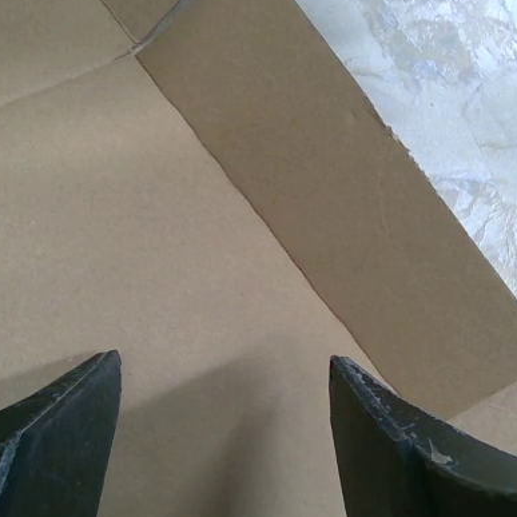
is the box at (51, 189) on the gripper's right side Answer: No.
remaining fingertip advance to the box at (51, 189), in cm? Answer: Something like 4.9 centimeters.
